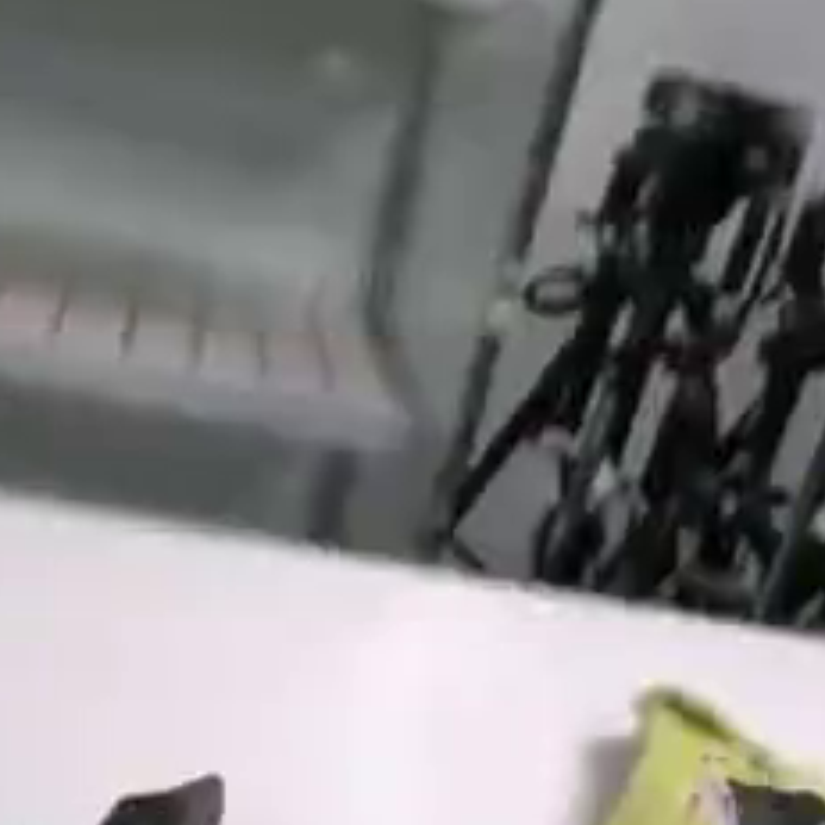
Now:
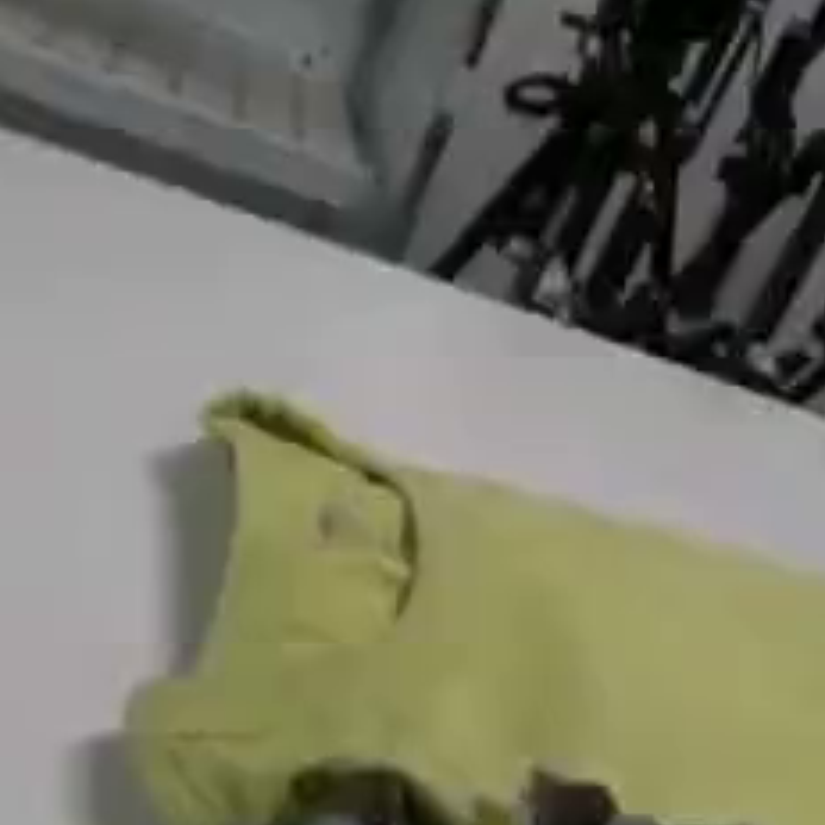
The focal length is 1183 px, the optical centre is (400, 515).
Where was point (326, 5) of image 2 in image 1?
[333, 229]
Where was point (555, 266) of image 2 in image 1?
[603, 468]
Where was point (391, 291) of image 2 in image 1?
[491, 621]
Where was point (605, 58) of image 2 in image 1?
[619, 251]
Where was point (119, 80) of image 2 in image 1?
[144, 355]
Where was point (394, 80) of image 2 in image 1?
[418, 309]
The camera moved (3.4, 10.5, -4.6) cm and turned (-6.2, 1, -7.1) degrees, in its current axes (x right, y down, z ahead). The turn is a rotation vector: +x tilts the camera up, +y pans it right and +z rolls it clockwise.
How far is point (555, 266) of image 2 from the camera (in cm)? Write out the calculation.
Same point in image 1: (603, 468)
Lens distortion: small
With the camera's turn undone = (603, 468) rotated by (6.2, -1, 7.1) degrees = (596, 364)
Disparity in y = 364 − 266 = 98 px
Pixels from centre = 364 − 515 = -151 px
Depth = (focal length × move down − pixels from centre × move ahead) ÷ disparity = (1183 × 10.5 − (-151) × (-4.6)) ÷ 98 = (12421.5 − 694.6) ÷ 98 = 11726.9 ÷ 98 = 119.7 cm
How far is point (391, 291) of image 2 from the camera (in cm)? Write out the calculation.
Same point in image 1: (491, 621)
Lens distortion: small
With the camera's turn undone = (491, 621) rotated by (6.2, -1, 7.1) degrees = (464, 502)
Disparity in y = 502 − 291 = 211 px
Pixels from centre = 502 − 515 = -13 px
Depth = (focal length × move down − pixels from centre × move ahead) ÷ disparity = (1183 × 10.5 − (-13) × (-4.6)) ÷ 211 = (12421.5 − 59.8) ÷ 211 = 12361.7 ÷ 211 = 58.6 cm
